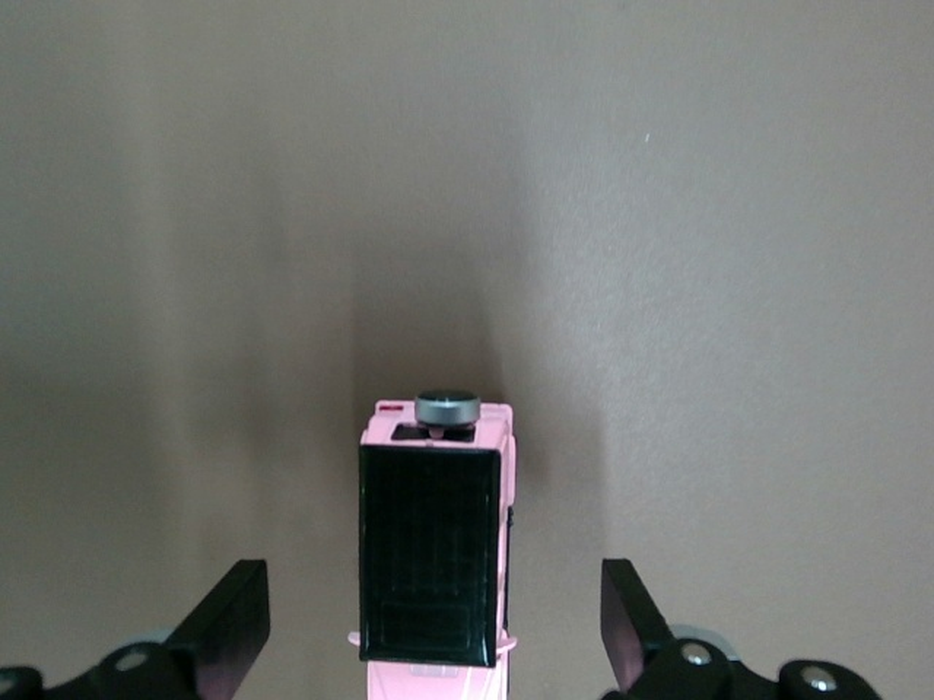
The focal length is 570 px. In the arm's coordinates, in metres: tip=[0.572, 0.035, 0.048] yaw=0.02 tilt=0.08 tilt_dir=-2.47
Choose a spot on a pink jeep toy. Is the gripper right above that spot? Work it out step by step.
Pink jeep toy: pixel (437, 540)
Where the gripper would land: (437, 563)
Gap right in the picture ≈ 0.000 m
Gap up in the picture ≈ 0.007 m
Picture right, in the arm's axes = (cos(yaw), sin(yaw)) = (cos(0.02), sin(0.02)) = (1.000, 0.020)
Picture up, in the arm's axes = (-sin(yaw), cos(yaw)) = (-0.020, 1.000)
Move = gap right × picture right + gap up × picture up = 0.000 × (1.000, 0.020) + 0.007 × (-0.020, 1.000) = (0.000, 0.007) m
Goal = tip + move = (0.572, 0.035) + (0.000, 0.007) = (0.572, 0.042) m
Distance to move = √(0.000² + 0.007²) = 0.007 m
Lined up (within 0.02 m)? 0.007 < 0.02, so yes
